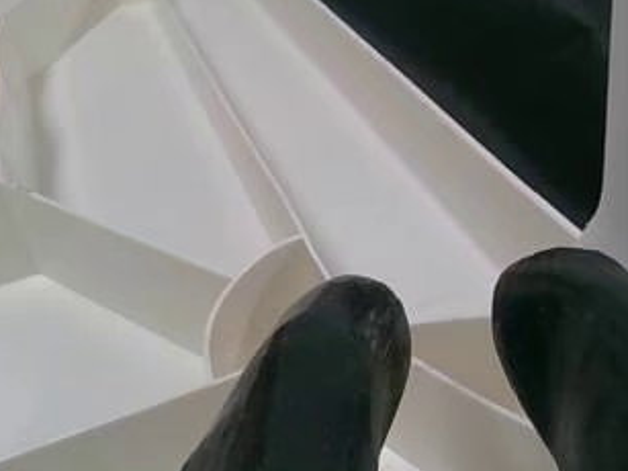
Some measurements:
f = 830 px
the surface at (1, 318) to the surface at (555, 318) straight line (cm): 17
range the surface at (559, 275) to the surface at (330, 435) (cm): 4
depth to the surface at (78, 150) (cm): 29
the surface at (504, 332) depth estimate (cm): 10
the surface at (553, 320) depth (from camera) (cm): 9
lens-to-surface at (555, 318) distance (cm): 9
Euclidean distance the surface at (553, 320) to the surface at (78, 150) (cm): 23
